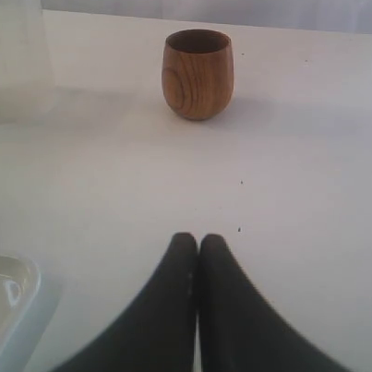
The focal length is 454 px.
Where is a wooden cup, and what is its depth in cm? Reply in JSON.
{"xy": [196, 76], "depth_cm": 47.8}
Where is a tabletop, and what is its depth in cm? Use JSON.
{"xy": [360, 188], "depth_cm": 41.4}
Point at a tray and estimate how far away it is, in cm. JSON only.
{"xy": [10, 275], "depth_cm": 33.1}
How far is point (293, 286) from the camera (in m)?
0.32
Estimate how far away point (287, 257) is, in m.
0.35
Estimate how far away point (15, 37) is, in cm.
47.4
